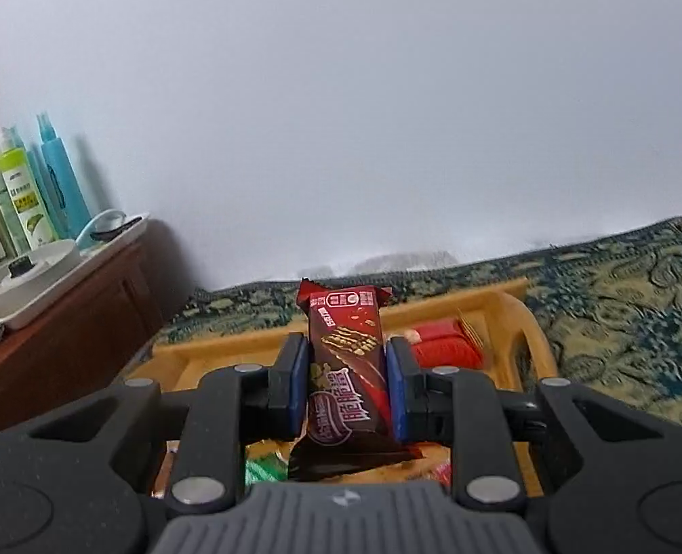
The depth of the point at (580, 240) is 0.57 m.
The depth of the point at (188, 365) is 0.49 m.
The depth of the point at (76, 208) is 0.67 m.
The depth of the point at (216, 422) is 0.08 m.
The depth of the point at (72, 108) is 0.66 m.
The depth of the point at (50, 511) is 0.05 m.
